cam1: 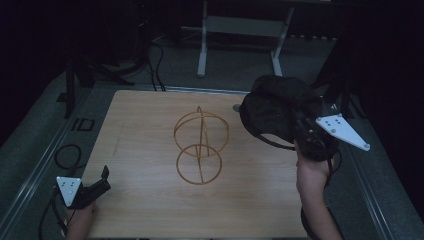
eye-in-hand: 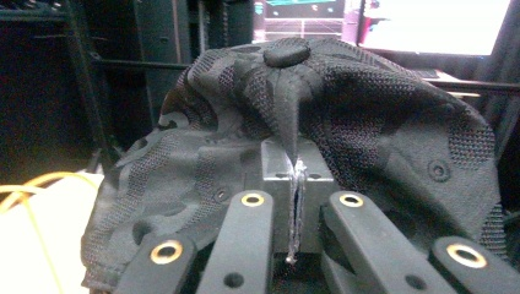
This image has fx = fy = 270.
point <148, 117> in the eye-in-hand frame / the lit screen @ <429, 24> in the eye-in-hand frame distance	5.0 feet
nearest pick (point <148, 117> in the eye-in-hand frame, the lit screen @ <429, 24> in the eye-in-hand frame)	The lit screen @ <429, 24> in the eye-in-hand frame
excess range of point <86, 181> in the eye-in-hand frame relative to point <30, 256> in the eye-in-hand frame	0.7 feet
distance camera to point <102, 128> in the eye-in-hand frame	4.8 feet
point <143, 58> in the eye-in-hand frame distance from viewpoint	4.4 feet
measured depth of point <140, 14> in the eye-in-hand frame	4.1 feet
